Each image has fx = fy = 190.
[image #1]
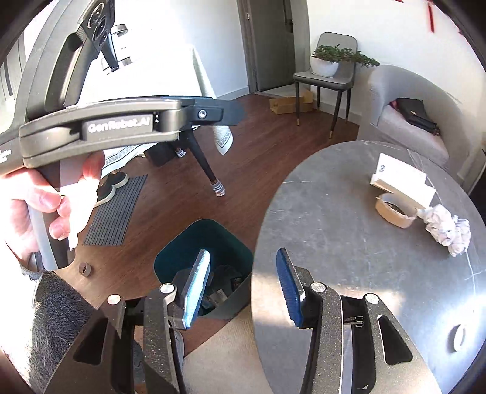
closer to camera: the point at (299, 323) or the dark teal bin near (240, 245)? It looks like the point at (299, 323) is nearer.
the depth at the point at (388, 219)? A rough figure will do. The depth is 7 in.
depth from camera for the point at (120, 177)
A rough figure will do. 45 in.
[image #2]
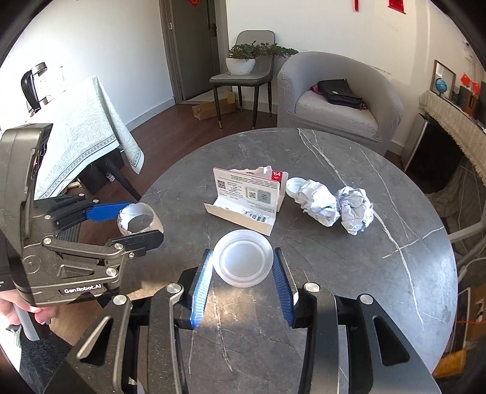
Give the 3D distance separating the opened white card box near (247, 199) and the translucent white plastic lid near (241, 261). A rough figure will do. About 4 in, straight-line.
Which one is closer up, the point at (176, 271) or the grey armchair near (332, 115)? The point at (176, 271) is nearer the lens.
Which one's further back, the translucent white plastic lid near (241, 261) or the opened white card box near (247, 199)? The more distant is the opened white card box.
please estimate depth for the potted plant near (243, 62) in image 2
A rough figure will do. 41 in or so.
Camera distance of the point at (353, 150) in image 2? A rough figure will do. Looks like 12 in.
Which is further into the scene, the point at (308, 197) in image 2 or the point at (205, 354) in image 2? The point at (308, 197) in image 2, by depth.
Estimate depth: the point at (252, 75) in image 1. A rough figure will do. About 76 in from the camera.
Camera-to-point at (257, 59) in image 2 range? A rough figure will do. Roughly 44 in.
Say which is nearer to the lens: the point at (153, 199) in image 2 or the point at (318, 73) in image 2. It looks like the point at (153, 199) in image 2 is nearer.
